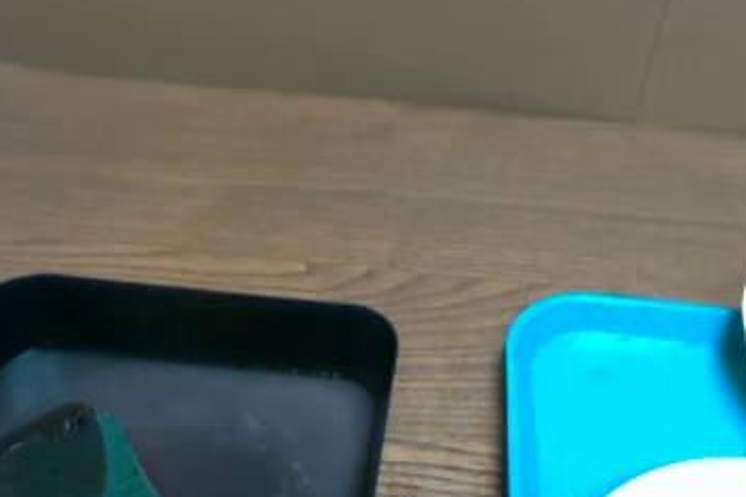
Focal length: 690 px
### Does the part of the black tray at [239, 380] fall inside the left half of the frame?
yes

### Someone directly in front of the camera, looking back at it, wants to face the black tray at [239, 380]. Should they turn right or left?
right

